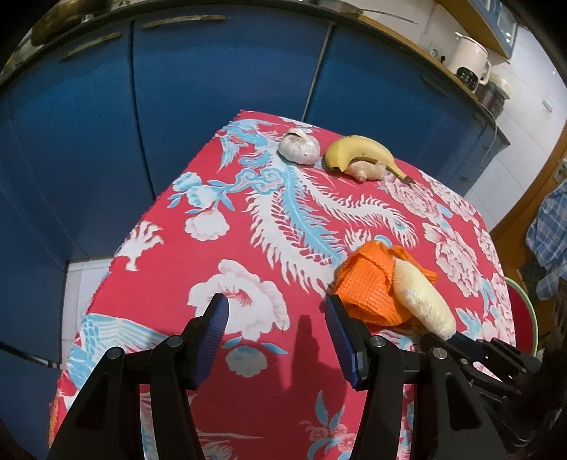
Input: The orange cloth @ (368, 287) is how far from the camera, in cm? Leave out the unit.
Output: 13.8
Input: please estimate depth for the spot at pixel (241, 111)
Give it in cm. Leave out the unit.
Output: 36.6
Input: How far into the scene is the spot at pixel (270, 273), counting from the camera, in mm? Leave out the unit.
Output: 173
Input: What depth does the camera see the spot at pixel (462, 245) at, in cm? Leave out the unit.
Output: 25.5
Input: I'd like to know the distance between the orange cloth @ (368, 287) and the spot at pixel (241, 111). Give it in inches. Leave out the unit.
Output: 15.2
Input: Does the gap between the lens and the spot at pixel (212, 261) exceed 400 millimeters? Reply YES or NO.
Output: NO
